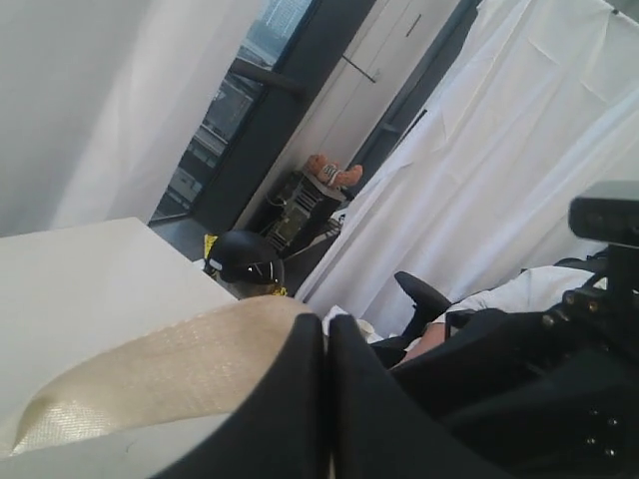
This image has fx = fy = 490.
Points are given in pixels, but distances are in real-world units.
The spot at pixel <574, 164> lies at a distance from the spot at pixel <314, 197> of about 3.9 ft.
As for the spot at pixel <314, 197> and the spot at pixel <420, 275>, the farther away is the spot at pixel <314, 197>.
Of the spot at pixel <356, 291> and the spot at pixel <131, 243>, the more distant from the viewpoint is the spot at pixel <356, 291>.
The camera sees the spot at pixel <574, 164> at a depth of 6.3 ft.
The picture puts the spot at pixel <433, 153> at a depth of 6.9 ft.
